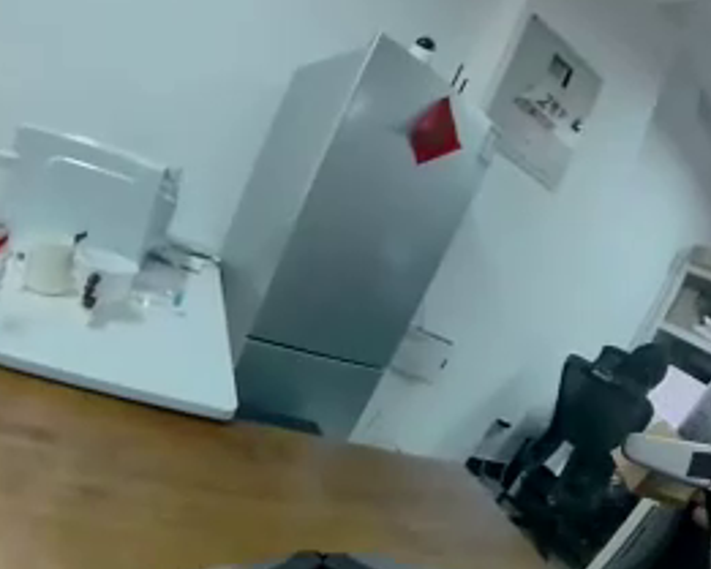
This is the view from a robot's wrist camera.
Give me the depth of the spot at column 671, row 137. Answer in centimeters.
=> 217.7 centimeters
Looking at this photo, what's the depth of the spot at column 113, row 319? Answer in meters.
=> 0.612 meters
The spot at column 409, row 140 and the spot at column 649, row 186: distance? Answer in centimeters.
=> 191.1 centimeters
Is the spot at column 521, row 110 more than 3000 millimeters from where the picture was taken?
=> no
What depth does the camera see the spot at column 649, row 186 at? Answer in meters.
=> 2.197 meters
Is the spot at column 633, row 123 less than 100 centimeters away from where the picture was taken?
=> no
